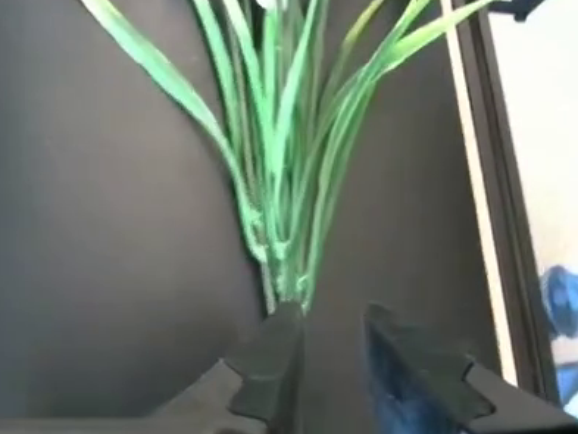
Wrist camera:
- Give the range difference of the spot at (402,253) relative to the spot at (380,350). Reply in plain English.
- Roughly 10.2 cm farther from the camera.
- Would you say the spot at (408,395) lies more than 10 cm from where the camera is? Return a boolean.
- false
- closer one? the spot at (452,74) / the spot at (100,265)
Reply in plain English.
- Looks like the spot at (100,265).
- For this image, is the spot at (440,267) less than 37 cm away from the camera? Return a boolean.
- true
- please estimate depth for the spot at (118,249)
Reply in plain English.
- Somewhere near 16.4 cm.
